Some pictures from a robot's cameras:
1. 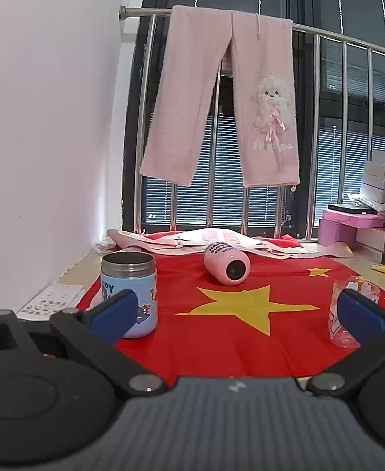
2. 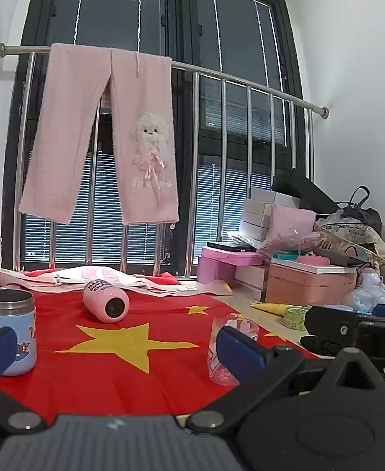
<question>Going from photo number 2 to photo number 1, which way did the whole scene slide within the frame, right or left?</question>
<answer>right</answer>
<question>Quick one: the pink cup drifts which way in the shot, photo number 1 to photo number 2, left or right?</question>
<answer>left</answer>
